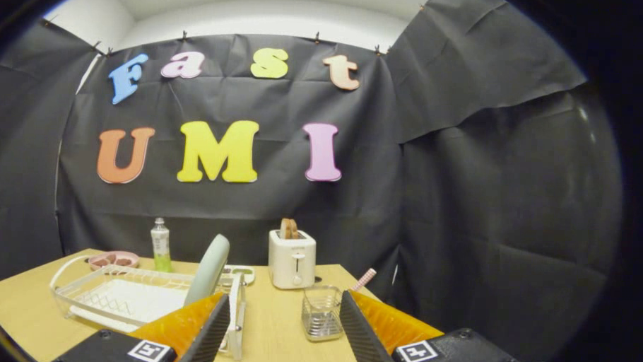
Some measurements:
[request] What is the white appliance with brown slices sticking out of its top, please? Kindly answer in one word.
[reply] Toaster
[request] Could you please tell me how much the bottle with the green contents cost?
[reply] I'm afraid the photo doesn't show what the bottle cost, so I can't tell.
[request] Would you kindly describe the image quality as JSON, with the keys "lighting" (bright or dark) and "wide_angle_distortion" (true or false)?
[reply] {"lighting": "bright", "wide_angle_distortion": true}
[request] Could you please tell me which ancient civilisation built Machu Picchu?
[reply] Machu Picchu was built by the Inca civilisation in the 15th century.
[request] Which is nearer to the camera, would you say: the point at [369, 86] or the point at [220, 93]?
[reply] the point at [220, 93]
[request] Is the white toaster at pixel [292, 258] or the point at [281, 158] the nearer one?
[reply] the white toaster at pixel [292, 258]
[request] The point at [237, 361] is it farther from camera than the point at [427, 143]? (Y/N)
[reply] N
[request] Say the depth of the pink dish at pixel [113, 259]. Answer in millimetres.
[reply] approx. 518 millimetres
